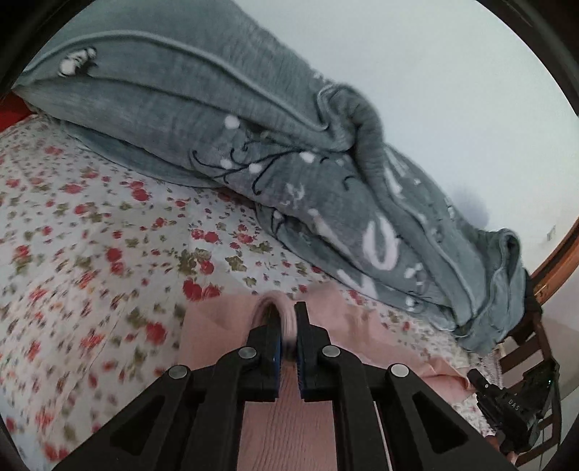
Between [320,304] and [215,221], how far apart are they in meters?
0.17

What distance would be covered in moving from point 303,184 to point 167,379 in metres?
0.24

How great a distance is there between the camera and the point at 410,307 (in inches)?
15.40

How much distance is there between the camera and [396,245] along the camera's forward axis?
0.32 meters

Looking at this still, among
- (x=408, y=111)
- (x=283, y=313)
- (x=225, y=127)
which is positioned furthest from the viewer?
(x=408, y=111)

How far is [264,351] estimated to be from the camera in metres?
0.08

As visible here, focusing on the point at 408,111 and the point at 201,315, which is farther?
the point at 408,111

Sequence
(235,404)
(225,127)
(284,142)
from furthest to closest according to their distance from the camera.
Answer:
(284,142)
(225,127)
(235,404)

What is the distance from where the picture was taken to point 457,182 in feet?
1.81

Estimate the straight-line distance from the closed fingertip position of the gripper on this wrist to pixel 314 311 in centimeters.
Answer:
15.0

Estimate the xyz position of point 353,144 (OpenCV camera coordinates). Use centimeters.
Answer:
(10.0, -16.0, 29.4)

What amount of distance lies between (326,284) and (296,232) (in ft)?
0.28

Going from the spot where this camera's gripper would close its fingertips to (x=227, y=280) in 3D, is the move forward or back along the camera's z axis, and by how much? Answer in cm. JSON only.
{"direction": "forward", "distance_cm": 11.1}

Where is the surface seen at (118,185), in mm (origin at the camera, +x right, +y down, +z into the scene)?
(-218, -86, 219)

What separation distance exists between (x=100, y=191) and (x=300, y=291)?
29.5cm

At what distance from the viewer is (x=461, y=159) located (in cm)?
49.8

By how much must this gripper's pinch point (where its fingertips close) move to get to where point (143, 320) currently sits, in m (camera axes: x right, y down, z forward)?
(-0.122, 0.024, 0.026)

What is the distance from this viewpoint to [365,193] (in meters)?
0.29

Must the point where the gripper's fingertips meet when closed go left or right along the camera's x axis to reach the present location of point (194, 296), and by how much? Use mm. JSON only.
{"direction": "left", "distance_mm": 90}

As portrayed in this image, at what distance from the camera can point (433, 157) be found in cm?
51.8

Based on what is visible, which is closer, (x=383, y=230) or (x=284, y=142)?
(x=284, y=142)

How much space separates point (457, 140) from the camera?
462 millimetres

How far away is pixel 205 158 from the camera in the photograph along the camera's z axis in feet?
0.77

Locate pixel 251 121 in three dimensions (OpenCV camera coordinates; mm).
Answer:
(-41, -156, 232)

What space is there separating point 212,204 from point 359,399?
298 millimetres

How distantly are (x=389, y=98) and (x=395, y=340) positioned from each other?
22.18 inches
